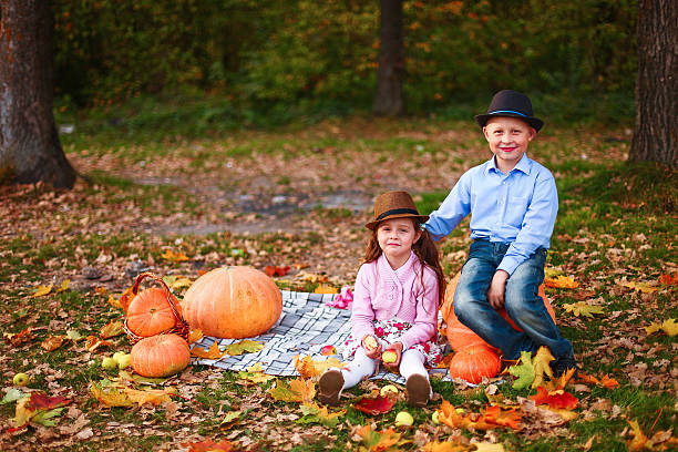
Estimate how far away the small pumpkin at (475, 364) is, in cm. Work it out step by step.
Endpoints: (449, 364), (502, 364)
Actual size ≈ 36.5 cm
Apparent size = 502 - 449 = 53 px
Focal length ≈ 600 px
Depth = focal length * actual size / apparent size = 600 * 36.5 / 53 = 413.2 cm
